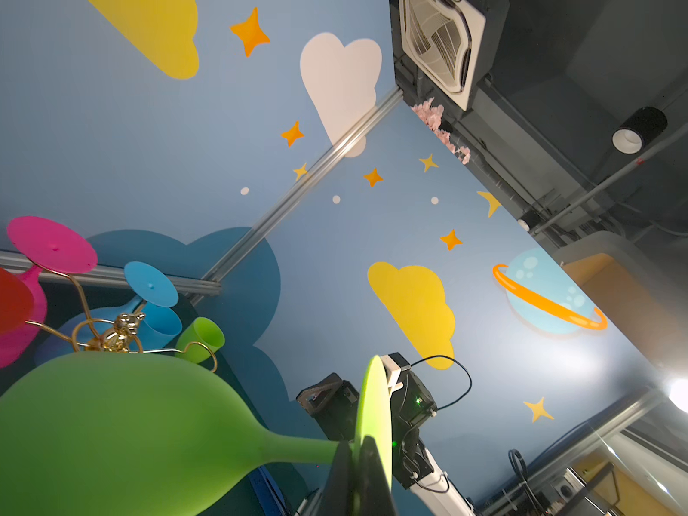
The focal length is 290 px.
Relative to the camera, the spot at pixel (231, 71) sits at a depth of 22.9 in.
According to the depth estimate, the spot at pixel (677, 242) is 89.6 in from the camera.
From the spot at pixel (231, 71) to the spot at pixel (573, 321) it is 38.3 in.
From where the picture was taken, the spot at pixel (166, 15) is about 18.3 in away.
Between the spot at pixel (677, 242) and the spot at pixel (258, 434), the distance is 137.6 in.
